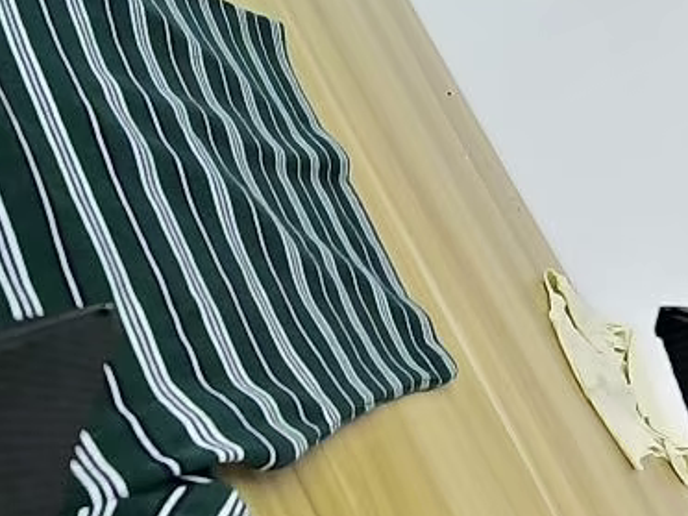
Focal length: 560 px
Quick one: the spot at pixel (37, 159) nearer the lens than the spot at pixel (592, 489)? Answer yes or no.
yes
Find the depth of the spot at pixel (322, 317). In m, please.
Depth: 0.291 m.
Of the spot at pixel (396, 459) and the spot at pixel (426, 307), is the latter farther from the camera? Answer yes or no.
yes
From this vantage point, how far off is the spot at pixel (124, 248) (m)?
The camera is 0.210 m from the spot at pixel (124, 248).
